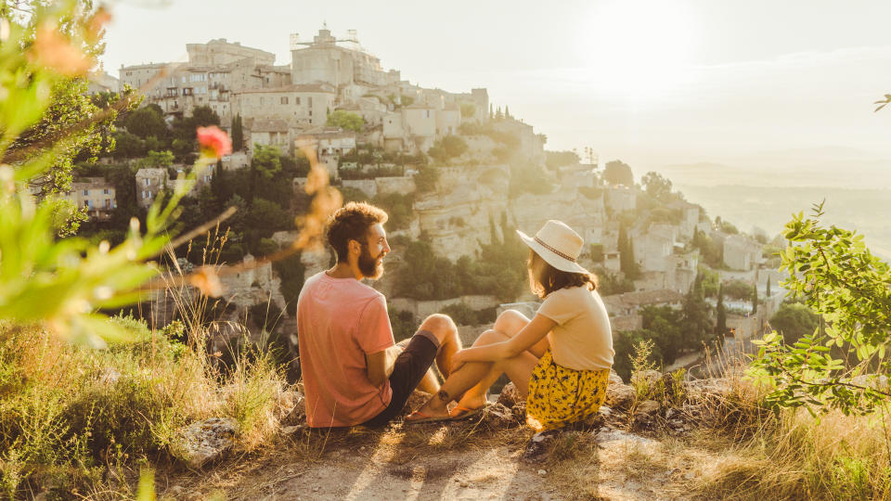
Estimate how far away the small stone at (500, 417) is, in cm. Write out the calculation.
Endpoints: (483, 417), (516, 417)
True size ≈ 16.0 cm
Apparent size = 516 − 483 = 33 px
Focal length ≈ 620 px
Depth = focal length × true size ÷ apparent size = 620 × 16.0 ÷ 33 = 300.6 cm
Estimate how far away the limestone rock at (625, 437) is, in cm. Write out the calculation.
Endpoints: (596, 440), (654, 440)
True size ≈ 24.8 cm
Apparent size = 654 − 596 = 58 px
Depth = focal length × true size ÷ apparent size = 620 × 24.8 ÷ 58 = 265.1 cm
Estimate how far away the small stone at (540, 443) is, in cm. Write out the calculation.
Endpoints: (523, 458), (562, 431)
True size ≈ 19.4 cm
Apparent size = √((562 − 523)² + (458 − 431)²) = 47 px
Depth = focal length × true size ÷ apparent size = 620 × 19.4 ÷ 47 = 255.9 cm
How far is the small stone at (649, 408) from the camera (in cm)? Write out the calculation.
Endpoints: (637, 407), (660, 408)
True size ≈ 11.4 cm
Apparent size = √((660 − 637)² + (408 − 407)²) = 23 px
Depth = focal length × true size ÷ apparent size = 620 × 11.4 ÷ 23 = 307.3 cm
